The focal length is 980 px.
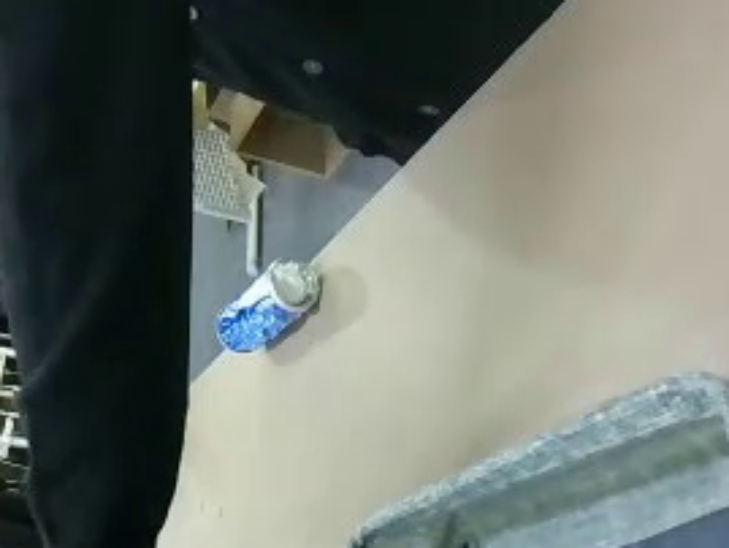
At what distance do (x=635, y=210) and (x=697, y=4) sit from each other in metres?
0.117

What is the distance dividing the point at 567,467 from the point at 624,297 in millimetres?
114

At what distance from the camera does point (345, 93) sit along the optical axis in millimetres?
746

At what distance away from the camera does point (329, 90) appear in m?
0.746

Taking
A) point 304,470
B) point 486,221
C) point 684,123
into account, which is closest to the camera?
point 684,123

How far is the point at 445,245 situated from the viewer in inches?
26.84

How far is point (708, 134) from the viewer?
471mm

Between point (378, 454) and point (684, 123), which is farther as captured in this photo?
point (378, 454)

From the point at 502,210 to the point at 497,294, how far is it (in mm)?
56

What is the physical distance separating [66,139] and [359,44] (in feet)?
0.957

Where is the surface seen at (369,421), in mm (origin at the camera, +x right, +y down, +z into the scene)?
(5, 109, 721)

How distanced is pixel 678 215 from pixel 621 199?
1.94 inches

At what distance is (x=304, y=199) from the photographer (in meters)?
3.267

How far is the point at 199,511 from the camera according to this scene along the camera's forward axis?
101.1 cm

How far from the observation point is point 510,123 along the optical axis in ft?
2.089

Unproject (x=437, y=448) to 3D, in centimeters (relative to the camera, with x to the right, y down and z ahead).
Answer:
(4.9, 11.2, 62.8)

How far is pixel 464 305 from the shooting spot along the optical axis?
640mm

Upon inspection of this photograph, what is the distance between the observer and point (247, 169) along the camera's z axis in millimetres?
2903

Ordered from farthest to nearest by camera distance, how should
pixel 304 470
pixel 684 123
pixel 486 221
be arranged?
pixel 304 470, pixel 486 221, pixel 684 123

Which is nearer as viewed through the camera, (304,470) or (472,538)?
(472,538)

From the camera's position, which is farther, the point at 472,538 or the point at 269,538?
the point at 269,538

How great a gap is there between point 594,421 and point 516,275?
226mm

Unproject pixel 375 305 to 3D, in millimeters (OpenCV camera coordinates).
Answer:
(9, 24, 759)
